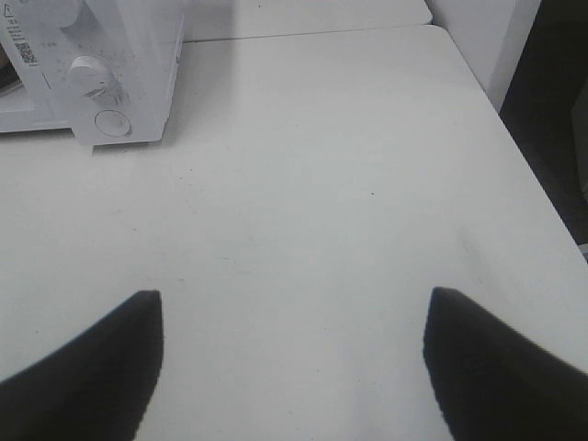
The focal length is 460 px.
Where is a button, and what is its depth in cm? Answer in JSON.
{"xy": [113, 123], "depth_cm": 50.2}
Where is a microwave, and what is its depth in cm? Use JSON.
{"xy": [88, 66], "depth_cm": 43.4}
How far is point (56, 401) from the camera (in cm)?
7.0
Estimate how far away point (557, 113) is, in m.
1.610
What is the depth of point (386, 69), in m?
0.635
